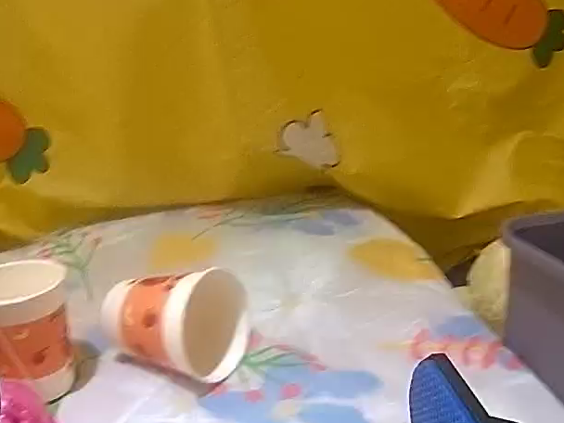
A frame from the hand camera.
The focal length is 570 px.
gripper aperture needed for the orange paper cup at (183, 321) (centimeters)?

Roughly 6.1 centimeters

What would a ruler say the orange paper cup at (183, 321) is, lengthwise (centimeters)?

Roughly 8.9 centimeters

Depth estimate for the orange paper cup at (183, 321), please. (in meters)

Roughly 0.329 meters

